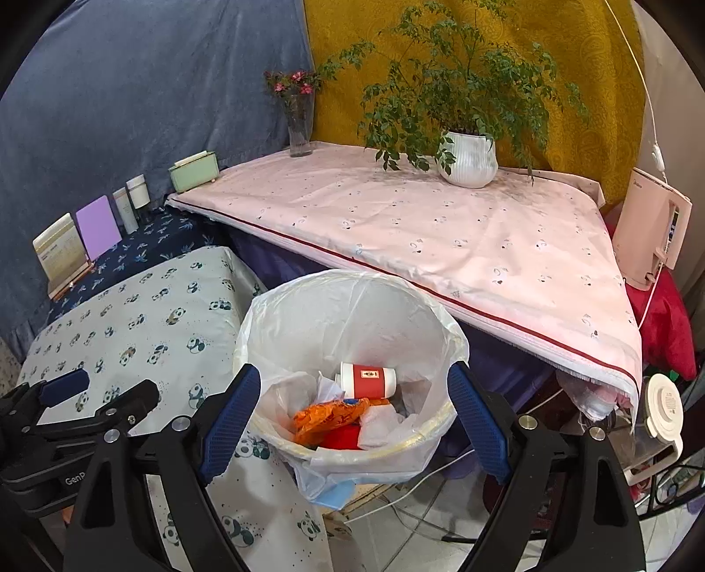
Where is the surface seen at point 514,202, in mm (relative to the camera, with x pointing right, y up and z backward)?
(364, 213, -518)

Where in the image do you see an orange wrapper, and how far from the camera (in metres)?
(328,416), 0.317 metres

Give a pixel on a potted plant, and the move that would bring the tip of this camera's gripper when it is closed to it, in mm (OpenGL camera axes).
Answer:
[469,161], offset (266, 350, -408)

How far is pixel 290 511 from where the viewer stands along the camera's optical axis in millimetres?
169

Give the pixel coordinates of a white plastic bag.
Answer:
[353,317]

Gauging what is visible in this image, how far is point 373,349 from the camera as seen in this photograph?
43.6 cm

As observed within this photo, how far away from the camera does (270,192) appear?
65.8 centimetres

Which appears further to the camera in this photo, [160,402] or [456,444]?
[456,444]

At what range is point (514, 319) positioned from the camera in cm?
26.4

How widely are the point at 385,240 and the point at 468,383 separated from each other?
0.329m

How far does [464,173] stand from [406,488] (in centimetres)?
93.2

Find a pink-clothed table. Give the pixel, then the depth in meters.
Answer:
[441, 238], 0.404 meters

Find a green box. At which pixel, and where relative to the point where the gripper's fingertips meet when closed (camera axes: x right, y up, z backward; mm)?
[194,172], offset (-590, 495, -677)

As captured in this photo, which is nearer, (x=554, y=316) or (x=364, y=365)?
(x=554, y=316)

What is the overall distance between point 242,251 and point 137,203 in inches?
20.82

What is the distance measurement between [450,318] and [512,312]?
74 mm

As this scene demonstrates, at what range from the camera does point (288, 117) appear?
38.05 inches

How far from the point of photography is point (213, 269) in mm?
452

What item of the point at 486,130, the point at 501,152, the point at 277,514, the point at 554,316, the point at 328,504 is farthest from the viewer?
the point at 501,152

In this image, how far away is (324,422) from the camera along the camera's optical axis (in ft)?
1.047

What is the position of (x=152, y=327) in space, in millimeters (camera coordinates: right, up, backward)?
(-312, -47, -336)

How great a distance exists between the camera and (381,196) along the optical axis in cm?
55.3

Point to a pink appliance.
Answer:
[652, 229]
